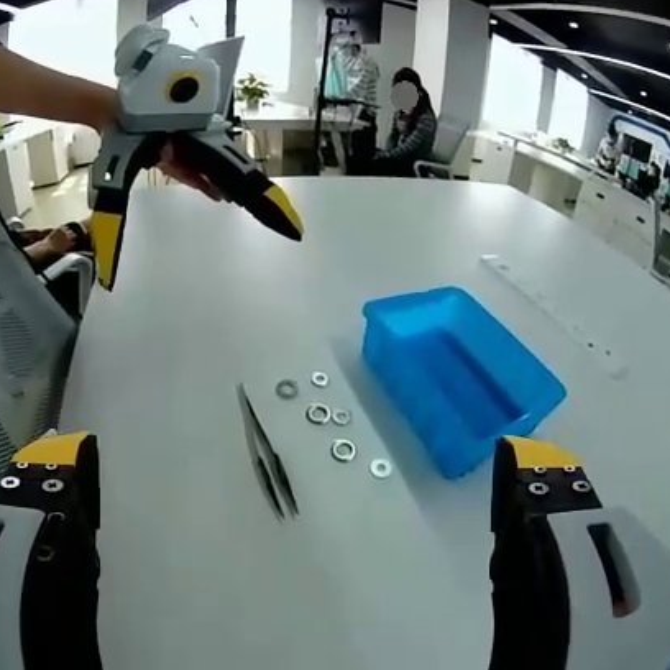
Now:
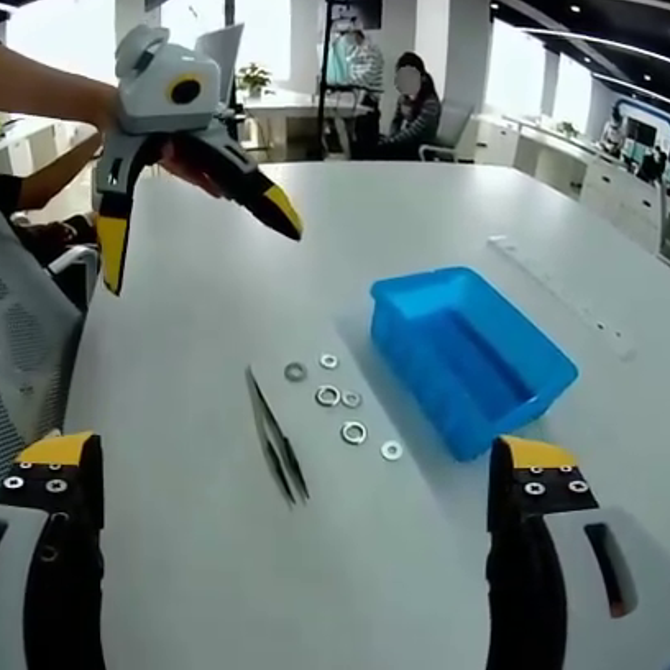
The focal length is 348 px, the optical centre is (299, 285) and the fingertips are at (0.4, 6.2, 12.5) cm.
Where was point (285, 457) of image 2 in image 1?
[275, 473]
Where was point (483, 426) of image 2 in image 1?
[472, 444]
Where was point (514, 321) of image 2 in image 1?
[505, 341]
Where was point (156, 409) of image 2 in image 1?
[149, 421]
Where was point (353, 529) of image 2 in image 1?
[342, 544]
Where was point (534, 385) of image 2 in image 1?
[523, 404]
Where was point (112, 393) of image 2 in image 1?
[105, 405]
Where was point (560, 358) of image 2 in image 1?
[549, 379]
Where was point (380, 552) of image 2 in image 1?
[368, 566]
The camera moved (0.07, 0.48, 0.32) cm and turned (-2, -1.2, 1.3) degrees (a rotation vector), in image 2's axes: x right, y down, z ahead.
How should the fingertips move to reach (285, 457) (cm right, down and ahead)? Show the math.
Match in image 1: (275, 473)
Lens distortion: too large to triangulate
Estimated depth ≈ 21.6 cm
Right of the camera ≈ -0.9 cm
Down from the camera ≈ 11.7 cm
From the fingertips = (right, down, depth) - fingertips = (-0.9, 11.7, 21.6) - (0.4, 6.2, 12.5) = (-1.3, 5.5, 9.1) cm
Between the fingers? no
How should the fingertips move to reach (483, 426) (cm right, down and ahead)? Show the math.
Match in image 1: (472, 444)
Lens distortion: too large to triangulate
Estimated depth ≈ 17.9 cm
Right of the camera ≈ 11.3 cm
Down from the camera ≈ 8.6 cm
From the fingertips = (right, down, depth) - fingertips = (11.3, 8.6, 17.9) - (0.4, 6.2, 12.5) = (10.9, 2.4, 5.4) cm
Between the fingers? no
